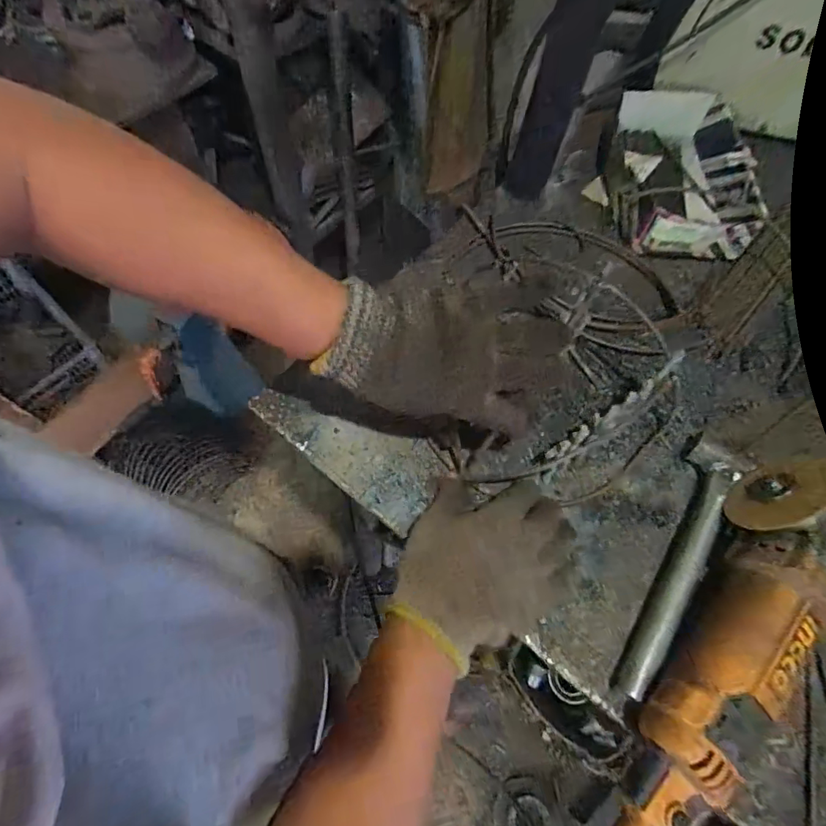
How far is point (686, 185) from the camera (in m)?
0.576
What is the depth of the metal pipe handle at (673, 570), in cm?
40.5
